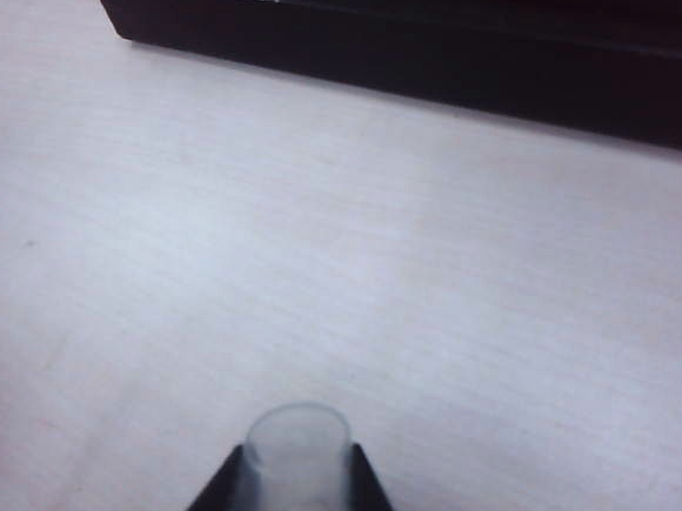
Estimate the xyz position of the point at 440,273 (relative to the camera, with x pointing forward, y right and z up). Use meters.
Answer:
(0.135, 0.025, -0.004)

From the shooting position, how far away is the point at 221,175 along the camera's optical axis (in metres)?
0.166

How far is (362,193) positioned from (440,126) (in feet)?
0.102

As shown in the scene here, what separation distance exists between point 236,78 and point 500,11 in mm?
92

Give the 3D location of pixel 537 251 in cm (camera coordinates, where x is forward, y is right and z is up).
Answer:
(13.2, 4.9, 0.1)

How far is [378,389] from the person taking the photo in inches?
4.94

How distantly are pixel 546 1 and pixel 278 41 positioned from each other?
0.081 meters

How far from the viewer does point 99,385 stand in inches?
5.62

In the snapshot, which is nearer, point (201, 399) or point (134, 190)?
point (201, 399)

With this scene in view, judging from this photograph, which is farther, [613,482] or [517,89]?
[517,89]

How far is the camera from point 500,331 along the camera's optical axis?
125mm

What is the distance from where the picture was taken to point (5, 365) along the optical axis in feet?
0.500

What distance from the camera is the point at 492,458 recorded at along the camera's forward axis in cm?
11.4

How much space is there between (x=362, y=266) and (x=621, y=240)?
64 mm

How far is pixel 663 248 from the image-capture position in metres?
0.125

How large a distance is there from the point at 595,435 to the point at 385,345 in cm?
4.9

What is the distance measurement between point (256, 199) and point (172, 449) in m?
0.071

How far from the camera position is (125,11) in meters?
0.190

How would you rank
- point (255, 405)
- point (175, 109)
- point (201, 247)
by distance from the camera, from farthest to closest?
point (175, 109), point (201, 247), point (255, 405)

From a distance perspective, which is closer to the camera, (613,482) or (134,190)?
(613,482)

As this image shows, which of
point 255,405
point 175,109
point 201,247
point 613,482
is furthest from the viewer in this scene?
point 175,109

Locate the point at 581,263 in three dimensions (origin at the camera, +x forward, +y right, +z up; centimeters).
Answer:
(12.8, 5.8, -0.2)

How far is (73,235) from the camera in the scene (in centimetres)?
16.8
